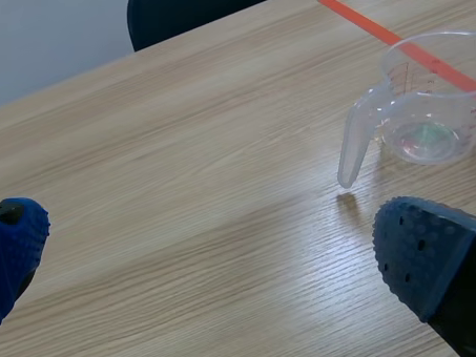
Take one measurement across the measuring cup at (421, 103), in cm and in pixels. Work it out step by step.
Physical span ~ 11.4 cm
Edge pixels: (405, 39), (437, 163)
Span in pixels = sqrt((437 - 405)**2 + (163 - 39)**2) = 128 px
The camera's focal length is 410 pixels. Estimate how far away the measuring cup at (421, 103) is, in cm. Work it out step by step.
Depth = focal length * physical span / span in pixels = 410 * 11.4 / 128 = 36.5 cm
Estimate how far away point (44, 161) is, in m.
0.530
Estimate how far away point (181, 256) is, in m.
0.382
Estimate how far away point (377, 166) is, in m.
0.390
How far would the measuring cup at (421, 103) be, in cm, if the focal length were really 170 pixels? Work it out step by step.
Depth = focal length * physical span / span in pixels = 170 * 11.4 / 128 = 15.1 cm
